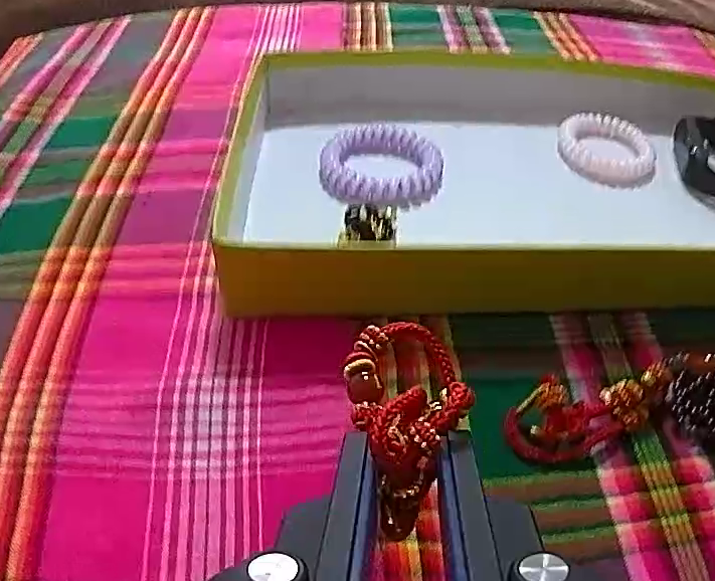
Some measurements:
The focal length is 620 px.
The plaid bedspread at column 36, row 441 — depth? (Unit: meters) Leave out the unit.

0.174

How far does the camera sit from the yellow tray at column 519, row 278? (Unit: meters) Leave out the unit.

0.199

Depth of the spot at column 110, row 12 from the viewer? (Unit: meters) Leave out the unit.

0.643

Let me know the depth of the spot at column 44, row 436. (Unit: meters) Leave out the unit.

0.175

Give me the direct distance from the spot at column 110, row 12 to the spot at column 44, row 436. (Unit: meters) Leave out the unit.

0.631

